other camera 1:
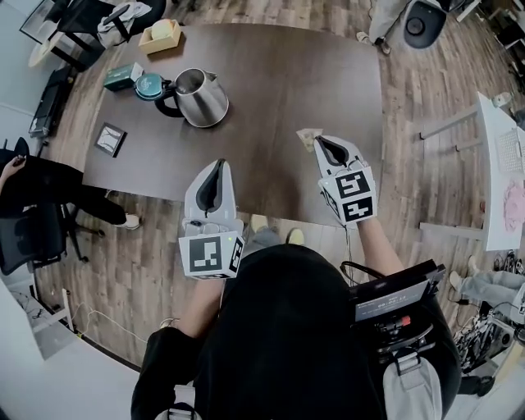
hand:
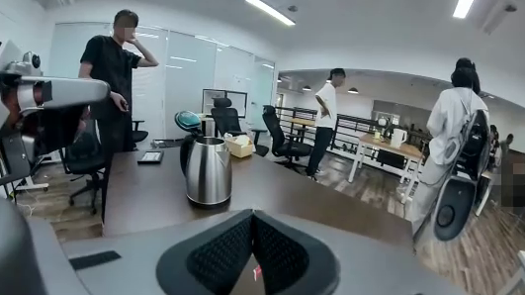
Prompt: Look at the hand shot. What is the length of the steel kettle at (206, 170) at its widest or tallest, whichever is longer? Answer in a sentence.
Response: That's around 8.8in.

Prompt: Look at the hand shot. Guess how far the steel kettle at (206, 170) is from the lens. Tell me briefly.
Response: 16.5in, roughly.

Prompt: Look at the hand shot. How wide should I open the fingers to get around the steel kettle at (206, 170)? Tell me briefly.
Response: Somewhere near 5.6in.

